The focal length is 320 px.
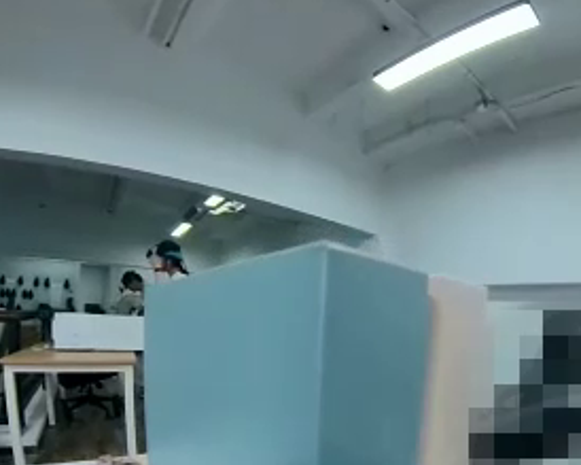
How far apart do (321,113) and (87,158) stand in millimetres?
2197

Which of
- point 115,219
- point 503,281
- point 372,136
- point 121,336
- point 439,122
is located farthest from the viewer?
point 115,219

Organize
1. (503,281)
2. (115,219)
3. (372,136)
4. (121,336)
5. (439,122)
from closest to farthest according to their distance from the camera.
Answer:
1. (121,336)
2. (503,281)
3. (439,122)
4. (372,136)
5. (115,219)

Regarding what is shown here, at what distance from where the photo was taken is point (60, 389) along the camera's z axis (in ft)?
9.316

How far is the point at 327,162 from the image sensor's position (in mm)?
3568

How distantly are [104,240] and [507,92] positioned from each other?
6.543 metres

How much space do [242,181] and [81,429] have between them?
102.13 inches

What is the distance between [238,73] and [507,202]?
281.5 cm

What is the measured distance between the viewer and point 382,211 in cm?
389.4

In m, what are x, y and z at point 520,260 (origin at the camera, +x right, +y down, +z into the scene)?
(2.046, 0.144, 2.475)

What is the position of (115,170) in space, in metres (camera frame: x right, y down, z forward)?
(-1.381, -0.537, 2.508)

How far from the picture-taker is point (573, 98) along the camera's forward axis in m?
2.250

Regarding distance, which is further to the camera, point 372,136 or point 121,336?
point 372,136

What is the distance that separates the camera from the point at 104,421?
7.914 ft

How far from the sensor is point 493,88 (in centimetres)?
261.9

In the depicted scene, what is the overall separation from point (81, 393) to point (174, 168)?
245.0 centimetres

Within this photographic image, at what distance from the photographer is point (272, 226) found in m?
6.000

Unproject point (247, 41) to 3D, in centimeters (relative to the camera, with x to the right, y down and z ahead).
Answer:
(-40.6, -173.9, 288.3)

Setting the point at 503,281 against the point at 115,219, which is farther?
the point at 115,219

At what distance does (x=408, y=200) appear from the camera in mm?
3637

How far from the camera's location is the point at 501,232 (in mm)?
2683

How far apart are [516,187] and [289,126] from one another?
7.479 ft

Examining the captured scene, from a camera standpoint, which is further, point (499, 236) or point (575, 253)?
point (499, 236)
